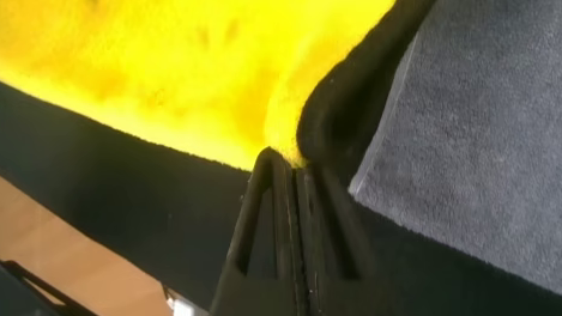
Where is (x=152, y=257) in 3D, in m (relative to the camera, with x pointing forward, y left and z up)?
(0.328, 0.111, -0.087)

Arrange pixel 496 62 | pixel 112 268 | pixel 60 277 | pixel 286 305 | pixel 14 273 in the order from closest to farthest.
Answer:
pixel 286 305 → pixel 496 62 → pixel 14 273 → pixel 112 268 → pixel 60 277

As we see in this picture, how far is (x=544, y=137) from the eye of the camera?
0.19m

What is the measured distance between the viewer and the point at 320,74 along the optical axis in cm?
12.0

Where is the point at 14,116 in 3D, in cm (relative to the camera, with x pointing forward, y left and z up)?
(37.7, 26.9, 4.2)

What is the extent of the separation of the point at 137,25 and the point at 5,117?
0.908ft

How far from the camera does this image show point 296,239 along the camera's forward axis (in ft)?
0.31

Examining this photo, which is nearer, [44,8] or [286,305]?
[286,305]

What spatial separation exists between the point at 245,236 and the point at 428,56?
0.16 meters

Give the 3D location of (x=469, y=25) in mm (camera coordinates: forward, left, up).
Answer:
(198, -92, 65)

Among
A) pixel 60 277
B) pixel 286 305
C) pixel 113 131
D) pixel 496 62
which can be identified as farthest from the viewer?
pixel 60 277

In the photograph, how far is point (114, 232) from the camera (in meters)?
0.34

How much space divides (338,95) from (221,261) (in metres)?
0.21

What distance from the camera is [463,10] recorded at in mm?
198

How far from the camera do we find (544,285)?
19.7cm

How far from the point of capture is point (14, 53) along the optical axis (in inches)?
7.98

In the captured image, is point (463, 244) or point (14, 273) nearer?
point (463, 244)

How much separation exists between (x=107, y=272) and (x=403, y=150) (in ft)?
4.76

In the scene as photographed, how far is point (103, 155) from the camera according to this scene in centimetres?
33.1

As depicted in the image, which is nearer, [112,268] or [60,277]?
[112,268]

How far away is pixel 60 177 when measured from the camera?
36.3cm

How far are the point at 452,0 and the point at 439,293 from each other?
15.8 centimetres

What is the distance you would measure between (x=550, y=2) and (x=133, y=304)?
1.48m
